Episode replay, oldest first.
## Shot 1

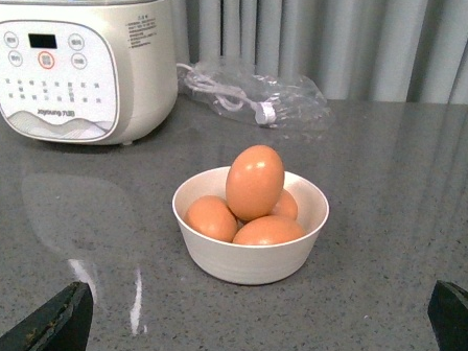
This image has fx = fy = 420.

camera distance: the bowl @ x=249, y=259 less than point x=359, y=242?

Yes.

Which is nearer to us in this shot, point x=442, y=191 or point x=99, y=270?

point x=99, y=270

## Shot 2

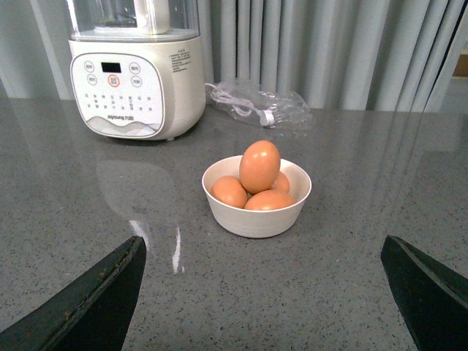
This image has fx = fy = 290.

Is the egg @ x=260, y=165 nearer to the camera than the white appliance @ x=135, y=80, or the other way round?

egg

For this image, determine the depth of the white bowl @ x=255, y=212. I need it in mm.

272

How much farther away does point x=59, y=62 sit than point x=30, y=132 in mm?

162

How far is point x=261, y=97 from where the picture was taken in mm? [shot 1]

603

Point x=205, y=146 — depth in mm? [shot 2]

509

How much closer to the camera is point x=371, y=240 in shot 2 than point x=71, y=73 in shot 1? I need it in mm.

139

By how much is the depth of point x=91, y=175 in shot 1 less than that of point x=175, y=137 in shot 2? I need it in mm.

90

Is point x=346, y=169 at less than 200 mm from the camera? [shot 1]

No.

